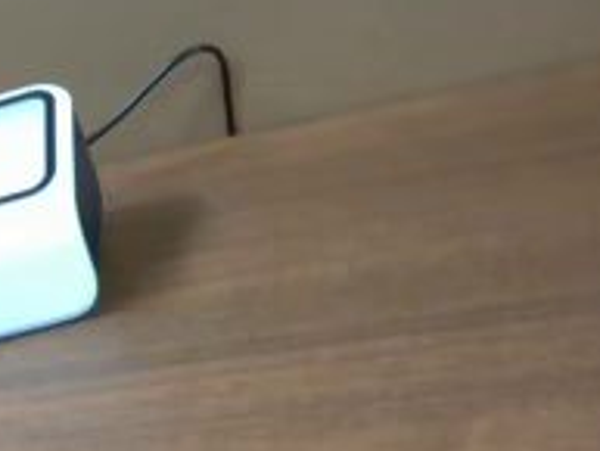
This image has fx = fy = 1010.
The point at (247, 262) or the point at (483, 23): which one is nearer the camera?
point at (247, 262)

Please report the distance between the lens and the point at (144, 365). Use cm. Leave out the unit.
45.4

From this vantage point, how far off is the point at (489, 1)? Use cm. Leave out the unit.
59.6

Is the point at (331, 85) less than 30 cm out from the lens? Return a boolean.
false

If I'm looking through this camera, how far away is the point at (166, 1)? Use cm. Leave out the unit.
60.1

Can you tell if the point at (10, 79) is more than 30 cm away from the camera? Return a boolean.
true

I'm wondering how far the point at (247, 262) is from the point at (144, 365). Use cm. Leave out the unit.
8.3

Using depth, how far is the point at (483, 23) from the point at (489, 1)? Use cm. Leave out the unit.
1.3

